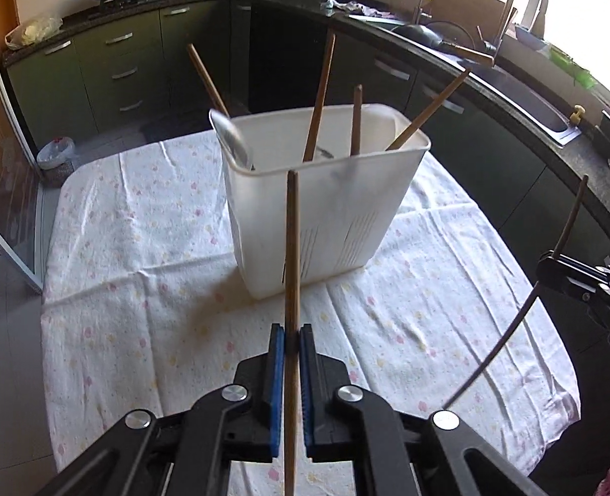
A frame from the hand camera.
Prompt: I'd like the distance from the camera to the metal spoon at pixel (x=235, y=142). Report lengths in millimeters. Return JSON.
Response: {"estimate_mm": 164}

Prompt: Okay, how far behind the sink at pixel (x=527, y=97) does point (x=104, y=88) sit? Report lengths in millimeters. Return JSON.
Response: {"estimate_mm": 524}

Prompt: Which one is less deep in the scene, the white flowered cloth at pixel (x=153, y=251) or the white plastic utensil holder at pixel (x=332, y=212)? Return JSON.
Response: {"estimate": "white plastic utensil holder"}

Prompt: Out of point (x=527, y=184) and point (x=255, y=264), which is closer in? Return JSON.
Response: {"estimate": "point (x=255, y=264)"}

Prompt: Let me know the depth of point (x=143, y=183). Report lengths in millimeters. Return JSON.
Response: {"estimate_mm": 365}

